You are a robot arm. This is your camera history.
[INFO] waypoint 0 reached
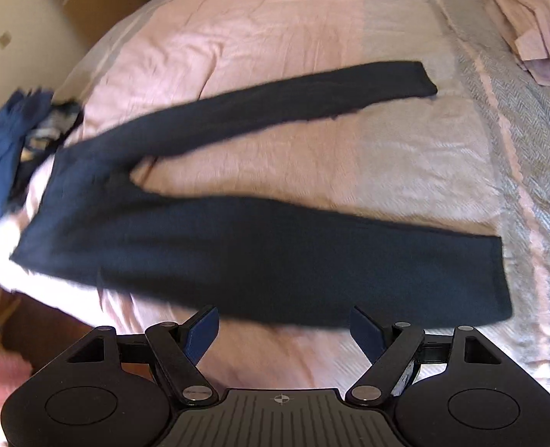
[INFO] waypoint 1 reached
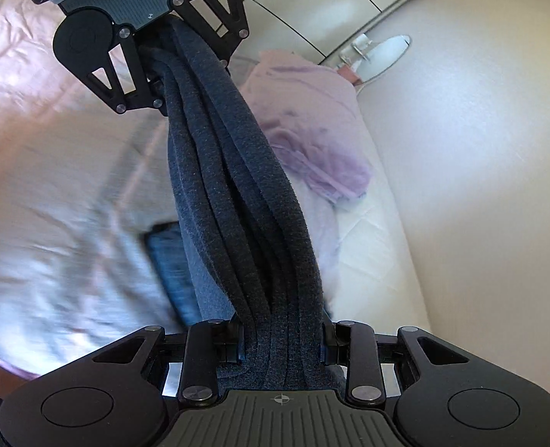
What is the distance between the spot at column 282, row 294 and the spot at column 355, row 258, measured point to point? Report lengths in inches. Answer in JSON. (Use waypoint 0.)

{"value_in": 3.5}

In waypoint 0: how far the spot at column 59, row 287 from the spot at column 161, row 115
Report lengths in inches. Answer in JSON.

{"value_in": 15.4}

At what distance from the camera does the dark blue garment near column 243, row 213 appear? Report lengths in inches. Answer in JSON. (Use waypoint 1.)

{"value_in": 4.4}

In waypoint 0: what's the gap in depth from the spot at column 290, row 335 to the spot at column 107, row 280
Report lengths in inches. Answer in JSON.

{"value_in": 2.8}

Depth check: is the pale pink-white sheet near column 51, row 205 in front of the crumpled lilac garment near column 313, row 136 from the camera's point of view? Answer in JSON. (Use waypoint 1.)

{"value": true}

